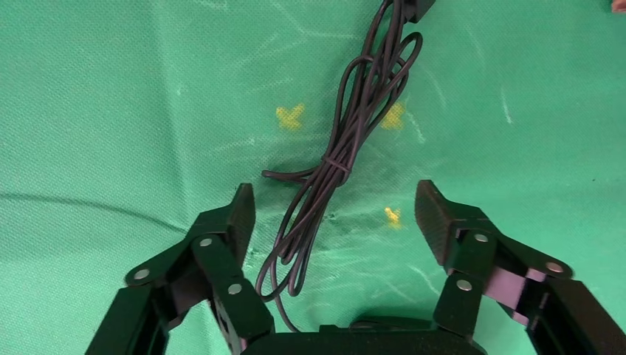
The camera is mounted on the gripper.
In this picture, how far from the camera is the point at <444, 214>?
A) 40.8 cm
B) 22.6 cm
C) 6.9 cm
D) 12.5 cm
D)
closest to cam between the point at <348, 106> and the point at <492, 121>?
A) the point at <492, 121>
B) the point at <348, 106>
B)
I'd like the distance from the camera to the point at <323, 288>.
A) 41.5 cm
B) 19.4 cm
B)
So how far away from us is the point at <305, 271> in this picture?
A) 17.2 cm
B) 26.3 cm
A)
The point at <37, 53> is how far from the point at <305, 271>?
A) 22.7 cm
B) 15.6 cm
B)
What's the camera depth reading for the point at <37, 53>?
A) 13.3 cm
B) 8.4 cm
A)
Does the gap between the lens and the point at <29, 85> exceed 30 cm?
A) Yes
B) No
B)
